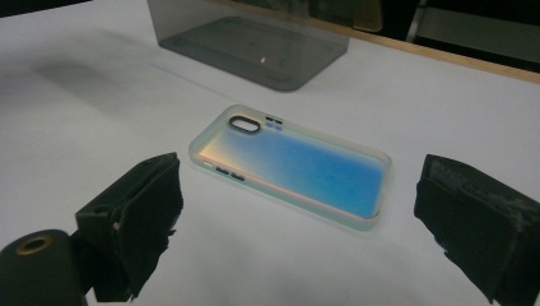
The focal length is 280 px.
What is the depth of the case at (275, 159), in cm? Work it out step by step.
Real span ≈ 15.3 cm
Edge pixels: (200, 134), (383, 195)
Apparent span = √((383 - 200)² + (195 - 134)²) = 193 px
Distance = focal length · real span / apparent span = 280 · 15.3 / 193 = 22.2 cm
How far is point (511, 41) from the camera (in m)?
1.365
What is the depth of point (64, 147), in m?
0.226
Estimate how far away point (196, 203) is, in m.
0.188
